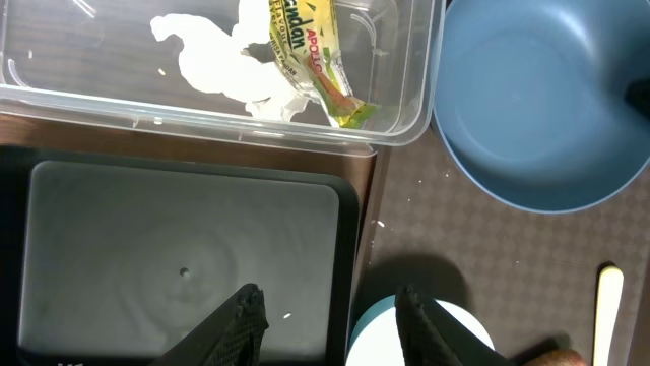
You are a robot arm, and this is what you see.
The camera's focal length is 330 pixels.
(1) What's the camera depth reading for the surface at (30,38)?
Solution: The surface at (30,38) sits 0.257 m from the camera.
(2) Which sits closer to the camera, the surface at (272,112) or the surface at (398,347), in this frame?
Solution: Of the surface at (398,347) and the surface at (272,112), the one nearer the lens is the surface at (272,112).
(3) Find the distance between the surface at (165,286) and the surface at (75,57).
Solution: Taking depth into account, the surface at (165,286) and the surface at (75,57) are 0.197 m apart.
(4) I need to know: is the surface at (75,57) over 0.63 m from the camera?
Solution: No.
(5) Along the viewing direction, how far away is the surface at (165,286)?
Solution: Relative to the camera, the surface at (165,286) sits at a depth of 0.272 m.
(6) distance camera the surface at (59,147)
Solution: The scene depth at the surface at (59,147) is 0.261 m.
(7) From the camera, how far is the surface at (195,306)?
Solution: The surface at (195,306) sits 0.275 m from the camera.
